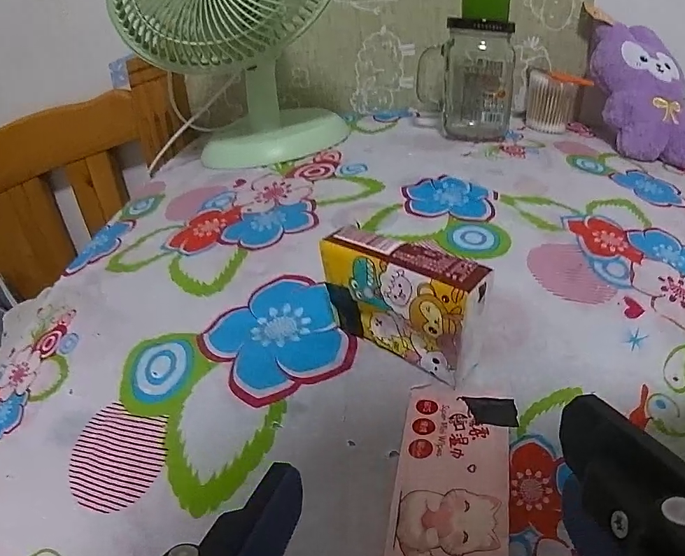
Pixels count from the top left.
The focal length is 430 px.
What depth would a depth sensor at the camera report for point (x=656, y=244)? Reply in plain English.
256mm, roughly.

Depth check: which is nearer the camera, point (x=585, y=264) or point (x=548, y=478)? Reply in plain English.
It's point (x=548, y=478).

camera to the pink wipes pack at (x=448, y=519) distance pls
Reply in plain English.
Close to 118mm.

Depth check: which is nearer the camera, point (x=369, y=317) or point (x=181, y=32)? Reply in plain English.
It looks like point (x=369, y=317) is nearer.

